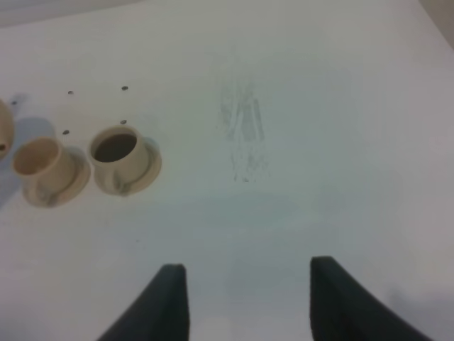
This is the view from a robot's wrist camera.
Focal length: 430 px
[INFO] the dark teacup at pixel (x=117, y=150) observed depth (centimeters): 46.7
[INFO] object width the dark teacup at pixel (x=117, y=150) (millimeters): 59
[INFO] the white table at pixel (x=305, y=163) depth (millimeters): 452
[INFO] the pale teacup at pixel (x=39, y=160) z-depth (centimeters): 47.2
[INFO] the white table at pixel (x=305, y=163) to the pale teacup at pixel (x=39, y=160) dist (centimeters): 28.6
